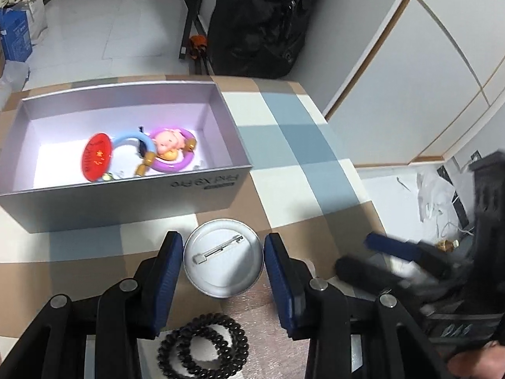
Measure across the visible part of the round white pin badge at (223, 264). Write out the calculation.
Physical size ≈ 4.2 cm
Endpoints: (223, 218), (223, 299)
Size in the image = 299 − 218 = 81 px
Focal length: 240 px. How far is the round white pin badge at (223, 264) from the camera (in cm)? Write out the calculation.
Distance from the camera = focal length × physical size / size in the image = 240 × 4.2 / 81 = 12.4 cm
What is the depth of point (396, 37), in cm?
28.8
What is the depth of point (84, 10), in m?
1.224
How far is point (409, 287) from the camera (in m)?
0.088
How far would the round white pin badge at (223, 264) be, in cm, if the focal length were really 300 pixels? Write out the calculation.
Distance from the camera = focal length × physical size / size in the image = 300 × 4.2 / 81 = 15.6 cm
